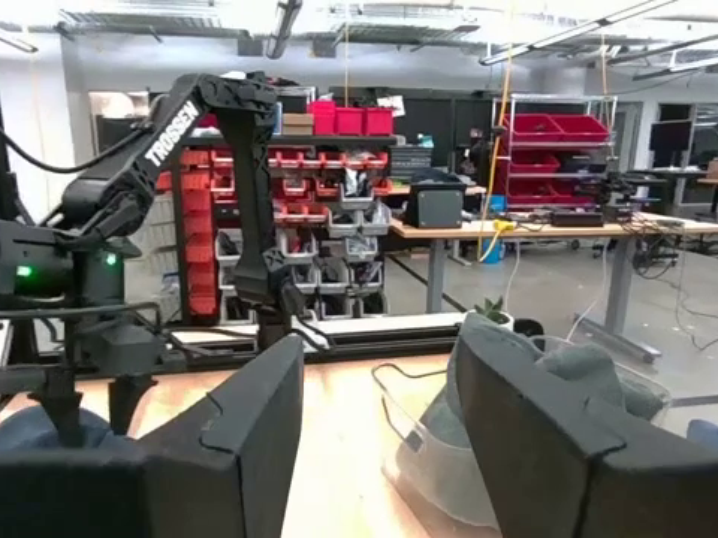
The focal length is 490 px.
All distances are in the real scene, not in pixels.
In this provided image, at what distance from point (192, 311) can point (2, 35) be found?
13.276ft

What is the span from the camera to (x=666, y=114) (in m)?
5.478

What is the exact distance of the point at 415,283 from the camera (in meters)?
3.897

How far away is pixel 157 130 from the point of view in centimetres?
50.5

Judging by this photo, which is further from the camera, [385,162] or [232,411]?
[385,162]

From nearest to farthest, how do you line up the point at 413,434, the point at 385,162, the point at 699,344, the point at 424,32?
the point at 413,434 < the point at 385,162 < the point at 699,344 < the point at 424,32

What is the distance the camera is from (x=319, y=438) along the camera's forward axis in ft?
1.820

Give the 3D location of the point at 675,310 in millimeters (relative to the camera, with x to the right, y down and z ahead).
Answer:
(2252, 295, 3572)

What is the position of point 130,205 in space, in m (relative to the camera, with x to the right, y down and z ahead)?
(-0.218, -0.061, 0.448)

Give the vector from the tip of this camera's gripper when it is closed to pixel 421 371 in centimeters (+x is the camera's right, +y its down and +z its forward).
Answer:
(8.8, 13.4, 62.0)

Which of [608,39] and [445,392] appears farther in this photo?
[608,39]

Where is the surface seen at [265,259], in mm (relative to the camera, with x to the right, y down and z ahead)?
(-135, -14, 687)

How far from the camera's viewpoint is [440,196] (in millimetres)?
2465

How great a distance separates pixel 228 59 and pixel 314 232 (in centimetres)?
367.0

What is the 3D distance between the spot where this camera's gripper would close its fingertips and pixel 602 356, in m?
0.393

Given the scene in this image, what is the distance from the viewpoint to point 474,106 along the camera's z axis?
478.1cm

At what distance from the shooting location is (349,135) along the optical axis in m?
2.286

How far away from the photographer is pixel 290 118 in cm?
222.1

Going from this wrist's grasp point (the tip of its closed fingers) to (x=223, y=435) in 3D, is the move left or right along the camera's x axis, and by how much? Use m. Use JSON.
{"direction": "left", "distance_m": 0.021}

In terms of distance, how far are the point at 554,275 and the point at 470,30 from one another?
290.2 centimetres

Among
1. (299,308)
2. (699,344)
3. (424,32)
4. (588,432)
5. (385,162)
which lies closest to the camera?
(588,432)

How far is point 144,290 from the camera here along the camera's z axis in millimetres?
3029

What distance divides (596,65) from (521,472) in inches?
255.01

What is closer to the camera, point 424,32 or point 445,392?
point 445,392

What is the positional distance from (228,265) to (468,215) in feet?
4.394

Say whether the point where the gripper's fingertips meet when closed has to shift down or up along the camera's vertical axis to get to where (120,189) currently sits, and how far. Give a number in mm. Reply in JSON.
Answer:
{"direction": "up", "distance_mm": 96}

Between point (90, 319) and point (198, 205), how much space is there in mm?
2238
